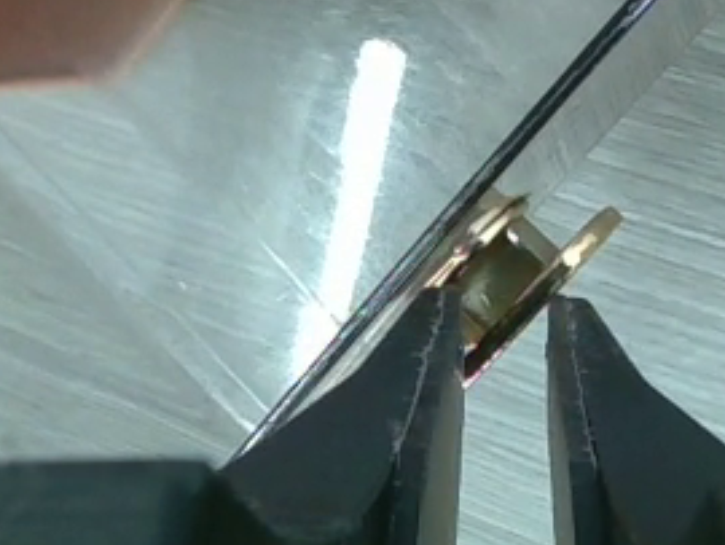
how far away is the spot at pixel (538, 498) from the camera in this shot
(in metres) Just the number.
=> 0.285
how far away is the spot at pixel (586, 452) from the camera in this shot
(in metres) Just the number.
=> 0.090
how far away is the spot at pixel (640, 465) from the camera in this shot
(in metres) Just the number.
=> 0.084
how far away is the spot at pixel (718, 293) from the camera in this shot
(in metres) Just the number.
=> 0.251
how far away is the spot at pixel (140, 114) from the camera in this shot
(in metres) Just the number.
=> 0.314
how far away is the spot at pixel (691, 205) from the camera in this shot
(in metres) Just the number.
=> 0.249
